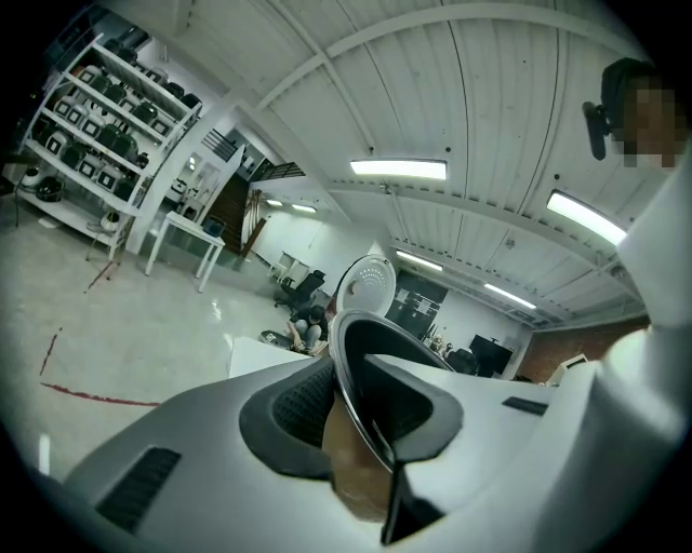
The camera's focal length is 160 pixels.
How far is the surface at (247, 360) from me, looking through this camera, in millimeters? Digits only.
405
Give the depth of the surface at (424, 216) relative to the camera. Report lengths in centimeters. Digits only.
272.7
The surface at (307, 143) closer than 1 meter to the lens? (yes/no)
no
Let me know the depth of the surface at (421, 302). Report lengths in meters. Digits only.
4.652
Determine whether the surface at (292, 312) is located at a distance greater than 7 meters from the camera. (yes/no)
no
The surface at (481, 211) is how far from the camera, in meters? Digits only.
1.652
